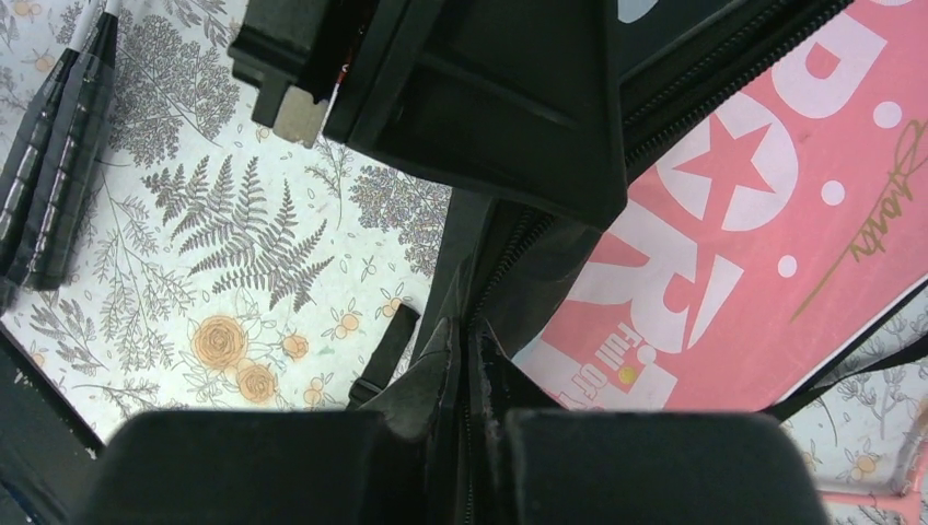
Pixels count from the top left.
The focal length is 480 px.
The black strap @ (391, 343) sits 20 cm from the gripper's fingertips.
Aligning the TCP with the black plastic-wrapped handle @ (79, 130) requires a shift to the left.
